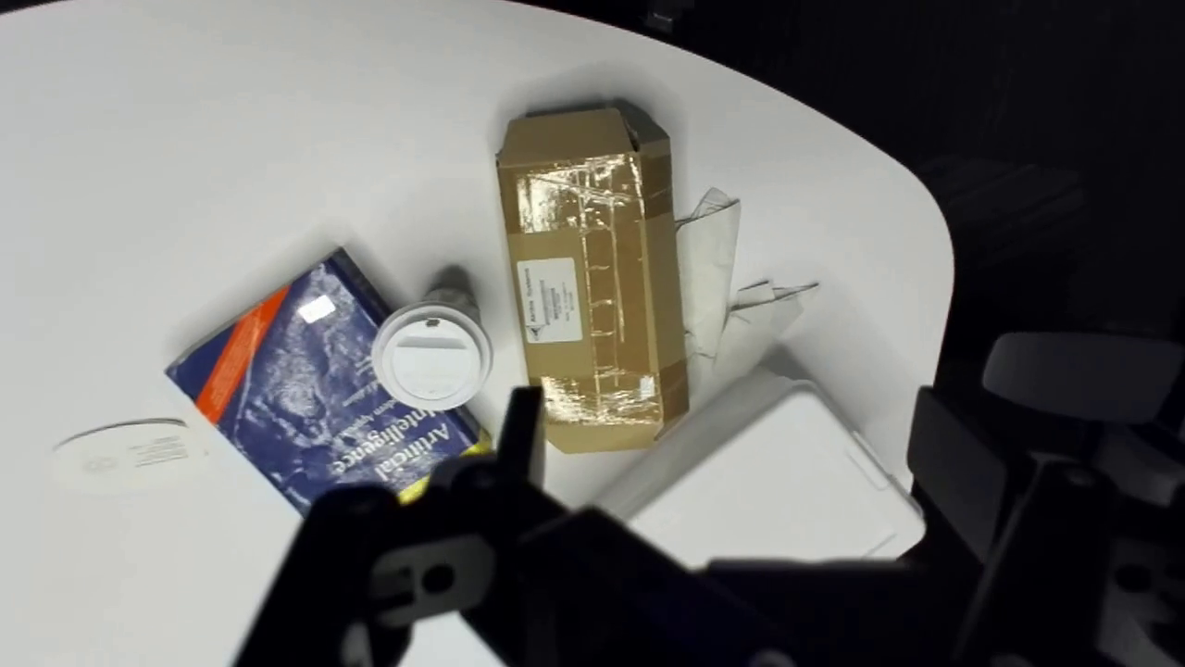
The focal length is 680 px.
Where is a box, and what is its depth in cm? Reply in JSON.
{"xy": [581, 160], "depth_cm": 54.7}
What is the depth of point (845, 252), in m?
0.651
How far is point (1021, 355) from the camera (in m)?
0.716
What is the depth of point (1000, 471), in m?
0.126
